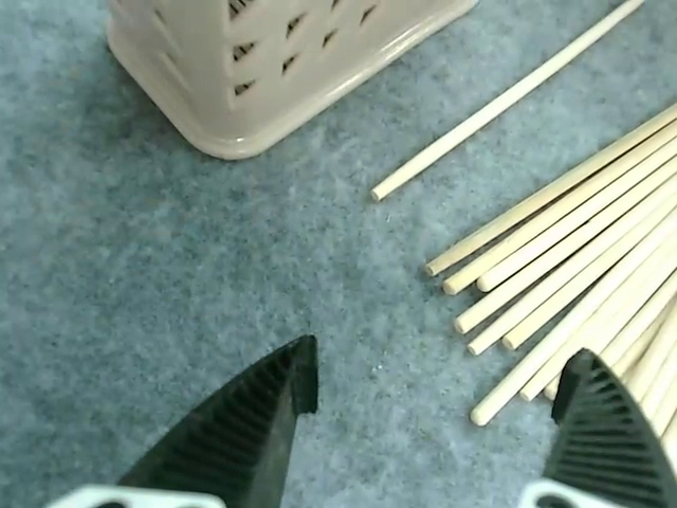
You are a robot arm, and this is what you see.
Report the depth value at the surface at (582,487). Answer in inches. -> 3.0
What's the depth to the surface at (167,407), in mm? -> 134
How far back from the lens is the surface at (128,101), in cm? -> 15.7
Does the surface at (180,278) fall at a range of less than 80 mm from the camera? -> No
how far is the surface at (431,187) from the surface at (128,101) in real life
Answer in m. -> 0.107
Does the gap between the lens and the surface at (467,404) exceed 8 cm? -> Yes
